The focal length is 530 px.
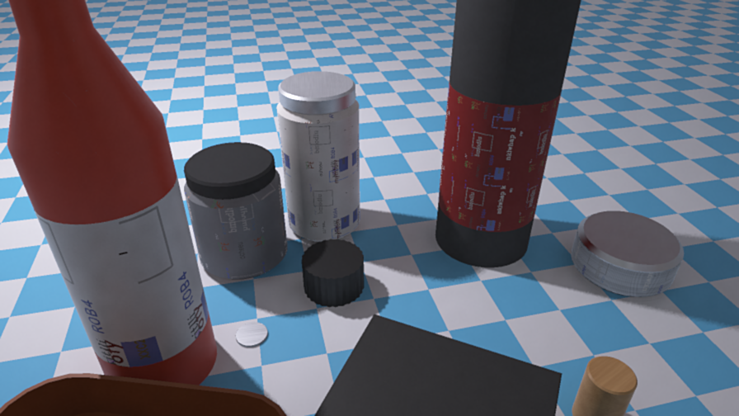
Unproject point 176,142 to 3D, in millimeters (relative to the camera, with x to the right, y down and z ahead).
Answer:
(-247, -84, 675)

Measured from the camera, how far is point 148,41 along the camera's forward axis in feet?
3.37

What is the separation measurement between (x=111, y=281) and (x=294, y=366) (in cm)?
14.6

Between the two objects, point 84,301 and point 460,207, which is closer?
point 84,301

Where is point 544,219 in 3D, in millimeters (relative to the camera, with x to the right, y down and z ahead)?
(178, 11, 537)

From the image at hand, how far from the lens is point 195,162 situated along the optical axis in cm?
43.1

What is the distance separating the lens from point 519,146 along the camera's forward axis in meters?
0.41

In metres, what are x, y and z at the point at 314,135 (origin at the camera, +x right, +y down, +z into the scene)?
(-0.045, -0.059, 0.435)

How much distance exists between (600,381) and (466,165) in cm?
18.7

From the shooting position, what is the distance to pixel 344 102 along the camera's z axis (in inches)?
17.05

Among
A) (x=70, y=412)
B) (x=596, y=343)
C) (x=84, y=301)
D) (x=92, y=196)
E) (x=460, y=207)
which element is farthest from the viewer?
(x=460, y=207)

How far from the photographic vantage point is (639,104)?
30.74 inches

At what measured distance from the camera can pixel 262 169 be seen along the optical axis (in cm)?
42.1

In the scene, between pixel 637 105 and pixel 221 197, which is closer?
pixel 221 197

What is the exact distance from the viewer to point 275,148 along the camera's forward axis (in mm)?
663

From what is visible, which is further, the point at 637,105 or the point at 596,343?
the point at 637,105

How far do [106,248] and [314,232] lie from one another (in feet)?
0.75

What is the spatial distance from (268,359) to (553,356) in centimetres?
21.0

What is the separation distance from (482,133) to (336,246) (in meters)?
0.15

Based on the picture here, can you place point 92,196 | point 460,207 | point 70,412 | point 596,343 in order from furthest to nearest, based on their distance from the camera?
point 460,207
point 596,343
point 70,412
point 92,196

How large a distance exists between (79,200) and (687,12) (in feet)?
4.52

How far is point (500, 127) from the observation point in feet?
1.31

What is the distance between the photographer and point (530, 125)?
15.68 inches
